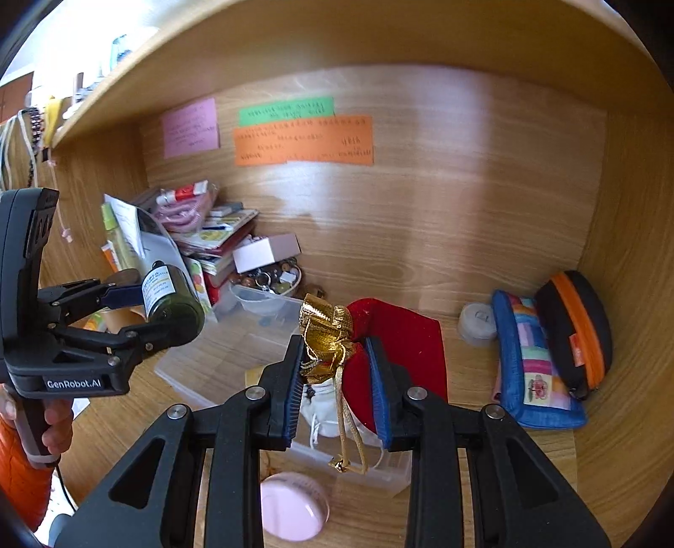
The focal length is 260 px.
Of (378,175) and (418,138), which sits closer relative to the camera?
(418,138)

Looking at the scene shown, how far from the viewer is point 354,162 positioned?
0.304 m

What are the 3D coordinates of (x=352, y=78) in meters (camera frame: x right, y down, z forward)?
(0.023, -0.237, 0.239)

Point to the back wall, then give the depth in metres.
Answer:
[421, 236], 0.328 metres

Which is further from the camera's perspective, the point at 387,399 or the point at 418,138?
the point at 418,138

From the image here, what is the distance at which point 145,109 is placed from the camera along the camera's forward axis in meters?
0.260

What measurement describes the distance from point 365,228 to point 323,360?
0.272 meters

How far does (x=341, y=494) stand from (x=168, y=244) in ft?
1.182

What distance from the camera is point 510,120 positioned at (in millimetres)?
204

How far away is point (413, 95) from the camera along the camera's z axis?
0.760ft

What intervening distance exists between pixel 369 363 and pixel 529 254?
0.318 meters

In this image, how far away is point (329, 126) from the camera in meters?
0.285

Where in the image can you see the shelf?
[127, 97]

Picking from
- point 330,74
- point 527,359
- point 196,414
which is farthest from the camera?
point 330,74

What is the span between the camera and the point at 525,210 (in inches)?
10.02

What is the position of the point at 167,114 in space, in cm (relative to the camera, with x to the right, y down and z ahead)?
(-29.9, -29.9, 32.8)

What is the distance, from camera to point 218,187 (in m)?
0.358

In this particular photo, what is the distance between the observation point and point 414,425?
66 millimetres

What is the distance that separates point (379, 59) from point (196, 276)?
0.368 meters
